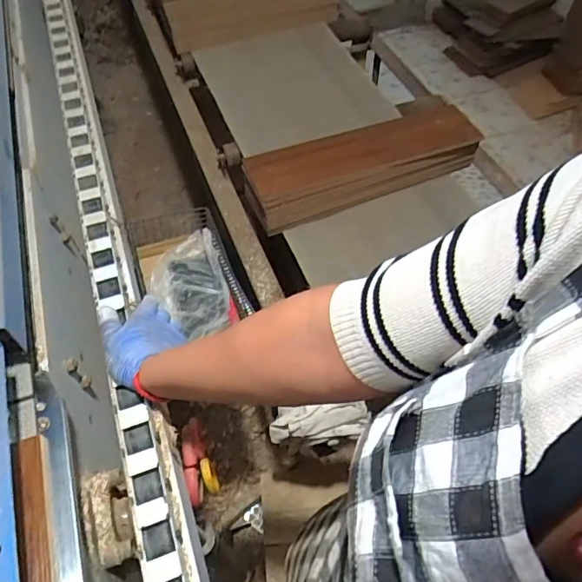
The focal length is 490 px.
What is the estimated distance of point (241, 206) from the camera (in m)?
1.096

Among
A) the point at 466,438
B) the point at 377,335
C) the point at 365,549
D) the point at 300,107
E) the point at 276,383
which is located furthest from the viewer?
the point at 300,107

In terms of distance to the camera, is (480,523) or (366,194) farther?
(366,194)

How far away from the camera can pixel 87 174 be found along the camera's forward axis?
0.738 metres

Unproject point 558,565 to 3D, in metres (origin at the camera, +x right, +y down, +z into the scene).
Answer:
(0.112, 0.115, 0.203)

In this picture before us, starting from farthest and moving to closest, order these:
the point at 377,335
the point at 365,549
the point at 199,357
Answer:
the point at 199,357, the point at 377,335, the point at 365,549

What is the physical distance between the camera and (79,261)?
2.759 ft

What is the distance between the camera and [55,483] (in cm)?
49.0

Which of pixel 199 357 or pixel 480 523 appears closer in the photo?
pixel 480 523

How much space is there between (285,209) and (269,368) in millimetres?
575

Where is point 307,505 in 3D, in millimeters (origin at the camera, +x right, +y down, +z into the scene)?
(36, 475, 1079)

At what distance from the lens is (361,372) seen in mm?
348

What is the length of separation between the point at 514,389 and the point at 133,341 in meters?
0.407

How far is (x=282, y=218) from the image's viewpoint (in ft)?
3.108

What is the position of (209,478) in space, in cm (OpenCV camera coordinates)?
(-10.1, 23.3, 60.5)

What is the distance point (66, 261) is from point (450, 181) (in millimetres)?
812

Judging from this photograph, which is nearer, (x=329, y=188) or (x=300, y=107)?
(x=329, y=188)

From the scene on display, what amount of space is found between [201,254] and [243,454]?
775 millimetres

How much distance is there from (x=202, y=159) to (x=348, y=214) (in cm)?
45.6

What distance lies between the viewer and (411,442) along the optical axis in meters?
0.276

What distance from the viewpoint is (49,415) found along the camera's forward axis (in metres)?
0.520

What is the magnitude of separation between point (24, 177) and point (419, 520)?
75.2 centimetres

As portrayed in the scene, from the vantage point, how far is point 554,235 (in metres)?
0.239
